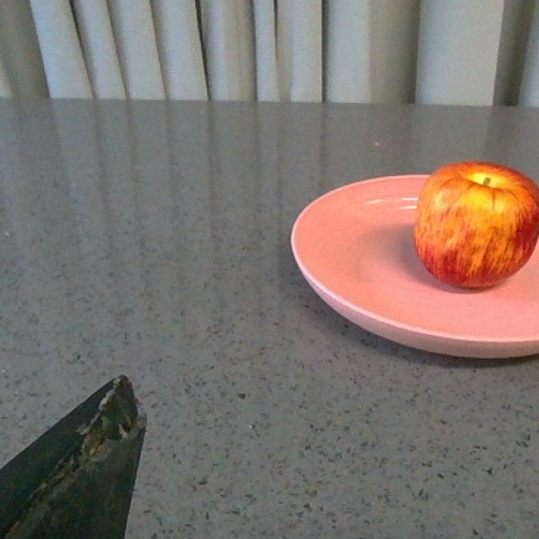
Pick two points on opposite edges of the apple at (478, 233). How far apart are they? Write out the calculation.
Actual size ≈ 6.9 cm
Opposite edges: (478, 162), (478, 287)
Size in pixels = 287 - 162 = 125 px
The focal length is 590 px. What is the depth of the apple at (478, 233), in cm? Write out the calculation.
Depth = focal length · actual size / size in pixels = 590 · 6.9 / 125 = 32.6 cm
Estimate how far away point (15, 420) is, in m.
0.251
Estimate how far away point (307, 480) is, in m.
0.226
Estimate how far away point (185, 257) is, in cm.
37.6
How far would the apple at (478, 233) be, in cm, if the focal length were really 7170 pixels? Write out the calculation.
Depth = focal length · actual size / size in pixels = 7170 · 6.9 / 125 = 395.8 cm
